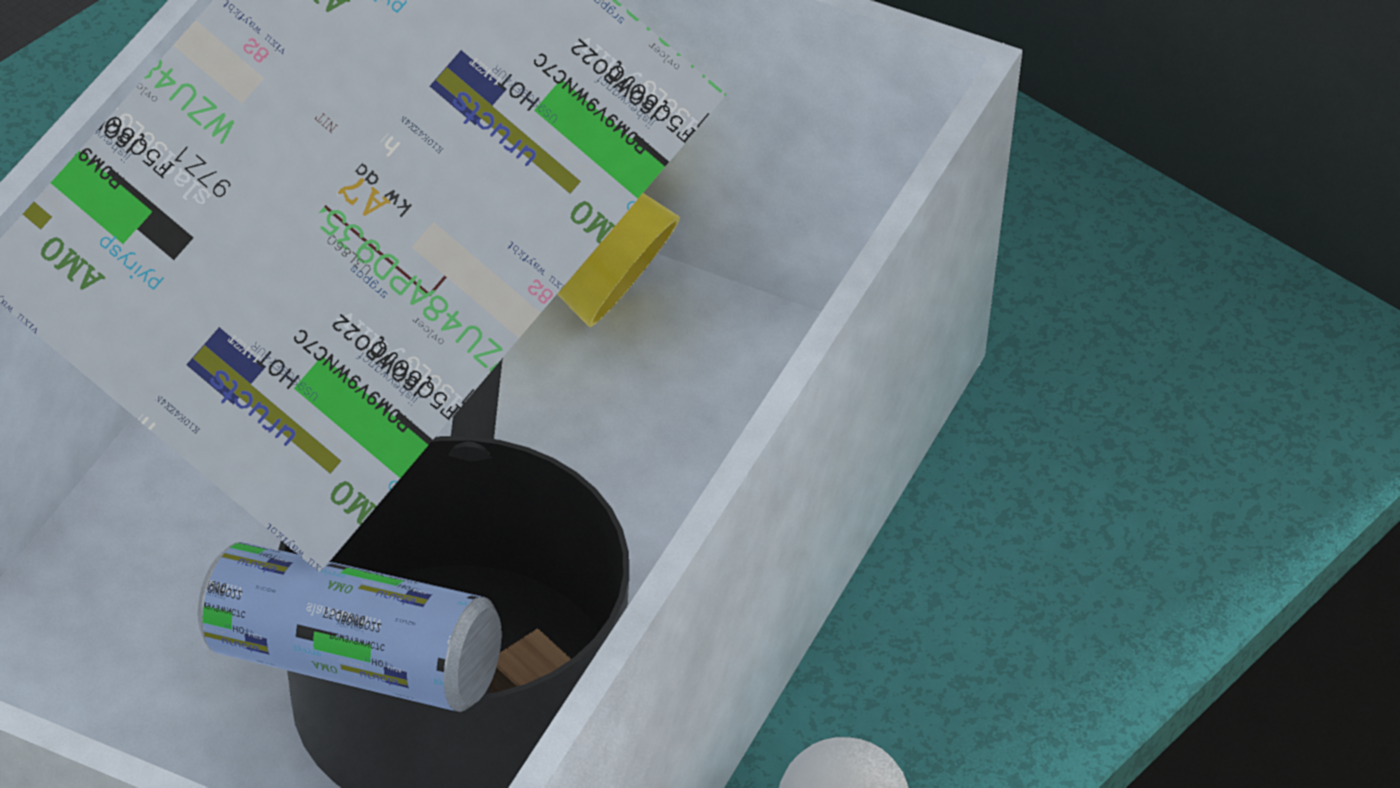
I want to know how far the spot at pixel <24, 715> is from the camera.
The camera is 151 centimetres from the spot at pixel <24, 715>.
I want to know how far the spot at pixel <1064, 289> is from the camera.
The camera is 202 centimetres from the spot at pixel <1064, 289>.
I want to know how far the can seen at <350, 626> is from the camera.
The camera is 163 centimetres from the can seen at <350, 626>.
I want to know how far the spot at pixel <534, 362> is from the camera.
The camera is 196 centimetres from the spot at pixel <534, 362>.
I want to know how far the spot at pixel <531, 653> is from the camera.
The camera is 177 centimetres from the spot at pixel <531, 653>.
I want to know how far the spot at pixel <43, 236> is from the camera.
The camera is 165 centimetres from the spot at pixel <43, 236>.
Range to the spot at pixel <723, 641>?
About 167 centimetres from the camera.
